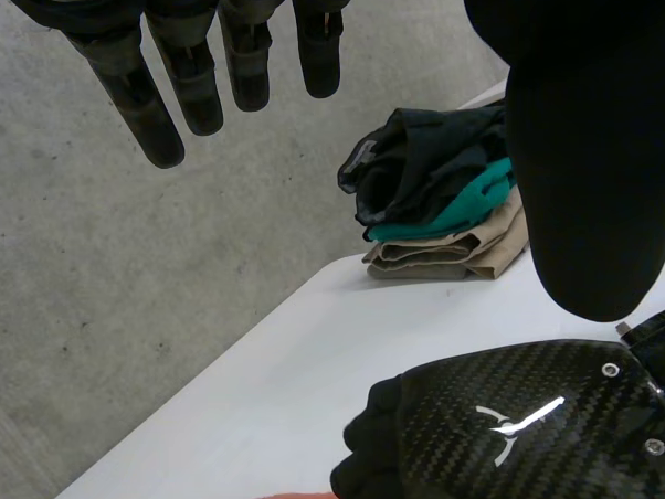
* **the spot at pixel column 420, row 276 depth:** 0.662 m
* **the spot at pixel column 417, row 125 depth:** 0.563 m
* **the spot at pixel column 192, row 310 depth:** 0.727 m
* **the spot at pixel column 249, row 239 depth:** 0.841 m
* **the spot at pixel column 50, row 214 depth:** 0.591 m
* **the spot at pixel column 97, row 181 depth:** 0.645 m
